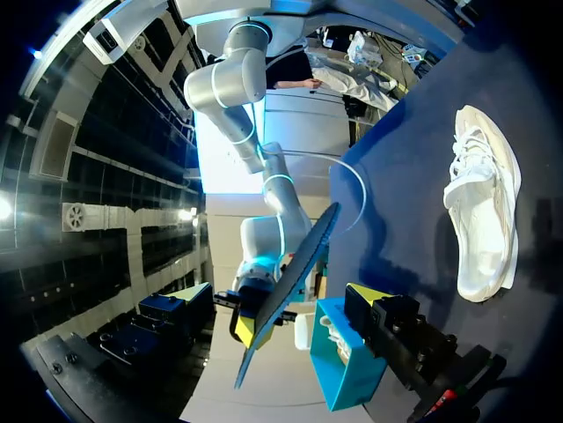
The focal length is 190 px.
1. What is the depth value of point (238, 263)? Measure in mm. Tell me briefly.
Along the camera's viewing axis, point (238, 263) is 2454 mm out.
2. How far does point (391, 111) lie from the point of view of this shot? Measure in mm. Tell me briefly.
Looking through the camera, point (391, 111) is about 414 mm away.
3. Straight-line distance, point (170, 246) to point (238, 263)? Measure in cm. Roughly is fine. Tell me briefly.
Straight-line distance, point (170, 246) to point (238, 263): 373 cm.
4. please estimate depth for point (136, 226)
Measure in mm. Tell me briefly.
The distance from the camera to point (136, 226) is 3547 mm.
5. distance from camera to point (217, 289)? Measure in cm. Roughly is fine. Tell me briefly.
The z-distance from the camera to point (217, 289) is 256 cm.
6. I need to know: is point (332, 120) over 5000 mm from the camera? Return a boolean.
False
